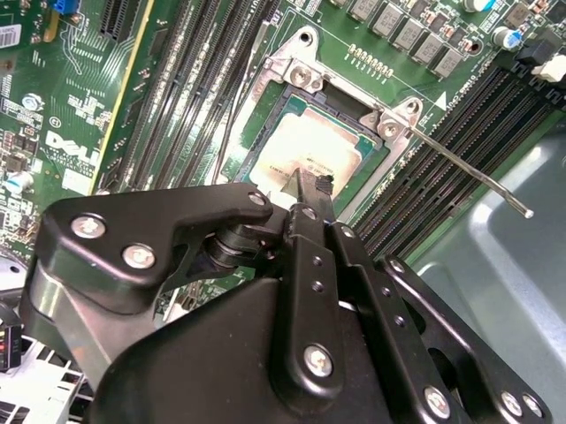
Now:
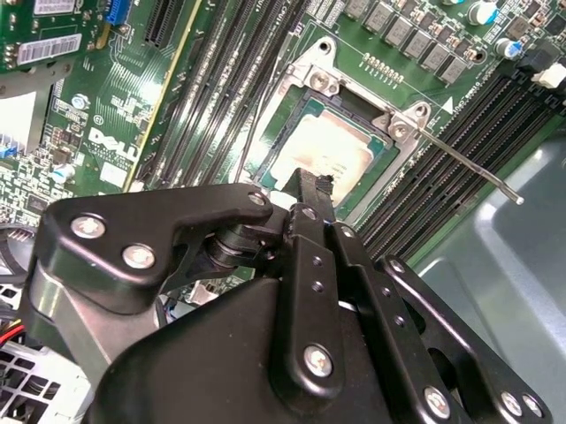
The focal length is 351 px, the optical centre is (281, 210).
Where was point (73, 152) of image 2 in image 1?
[29, 158]
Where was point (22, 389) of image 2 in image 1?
out of view
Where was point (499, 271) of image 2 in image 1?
[497, 279]
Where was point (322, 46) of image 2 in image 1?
[303, 37]
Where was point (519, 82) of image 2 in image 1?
[519, 76]
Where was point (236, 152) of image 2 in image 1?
[211, 155]
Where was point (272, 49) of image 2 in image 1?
[247, 41]
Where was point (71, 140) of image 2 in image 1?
[25, 145]
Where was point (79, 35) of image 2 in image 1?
[17, 26]
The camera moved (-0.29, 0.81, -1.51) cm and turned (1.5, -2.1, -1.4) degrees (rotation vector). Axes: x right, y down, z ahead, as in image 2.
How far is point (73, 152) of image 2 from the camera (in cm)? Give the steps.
In image 1: (29, 158)
Lens distortion: small
Corrected for the turn = (29, 158) rotated by (-1.5, 2.1, 1.4) degrees = (50, 163)
Disparity in x = 50 - 73 = -23 px
Pixels from centre = 50 - 281 = -231 px
Depth = (focal length · move right - pixels from centre · move ahead) / disparity = (351 · (-0.29) - (-231) · (-1.51)) / (-23) = (-101.79 - 348.81) / (-23) = -450.6 / (-23) = 19.6 cm
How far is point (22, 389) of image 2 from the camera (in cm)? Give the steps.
In image 1: out of view, so can't triangulate
Depth by eye ≈ 21.6 cm
